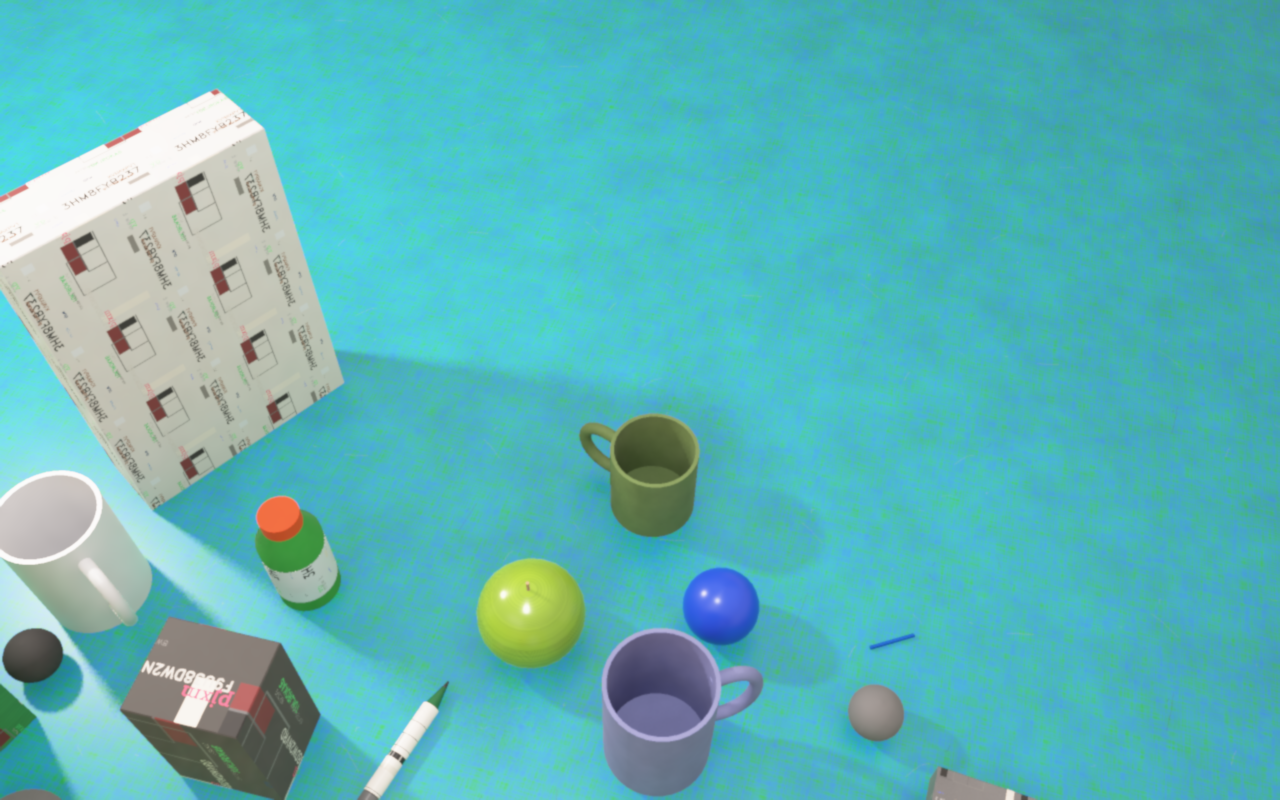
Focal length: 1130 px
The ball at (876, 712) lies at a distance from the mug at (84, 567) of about 567 millimetres.
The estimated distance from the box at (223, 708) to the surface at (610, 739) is 249 millimetres.
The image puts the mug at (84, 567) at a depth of 791 millimetres.
